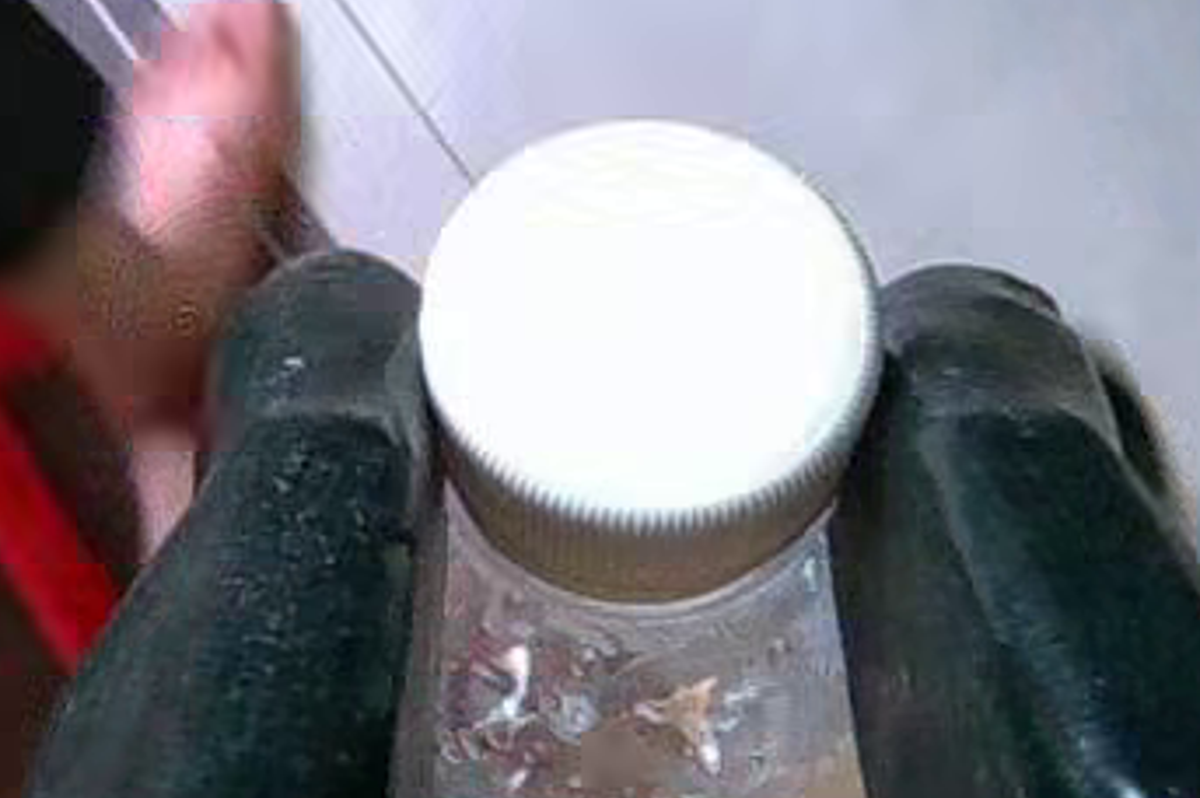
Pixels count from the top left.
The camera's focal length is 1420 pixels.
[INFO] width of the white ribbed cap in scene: 1 inch
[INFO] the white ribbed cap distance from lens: 3 inches
